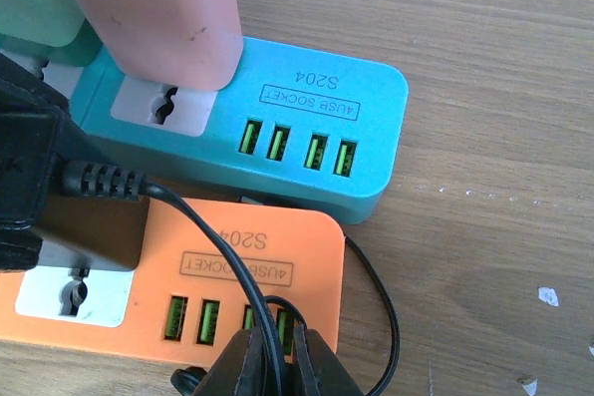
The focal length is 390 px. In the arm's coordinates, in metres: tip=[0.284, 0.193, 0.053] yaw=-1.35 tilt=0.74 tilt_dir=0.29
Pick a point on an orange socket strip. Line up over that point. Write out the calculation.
Orange socket strip: at (291, 248)
Where the gripper would land: (278, 352)
Offset right in the picture ≈ 0.003 m
Offset up in the picture ≈ 0.029 m
Picture right, in the arm's axes = (cos(yaw), sin(yaw)) = (cos(-1.35), sin(-1.35)) = (0.219, -0.976)
Picture up, in the arm's axes = (-sin(yaw), cos(yaw)) = (0.976, 0.219)
Move = offset right · picture right + offset up · picture up = 0.003 · (0.219, -0.976) + 0.029 · (0.976, 0.219) = (0.029, 0.003) m
Target = tip + move = (0.284, 0.193) + (0.029, 0.003) = (0.313, 0.196) m
Distance to move = √(0.029² + 0.003²) = 0.029 m
Lined up before moving (within 0.02 m)? 0.029 ≥ 0.02, so no
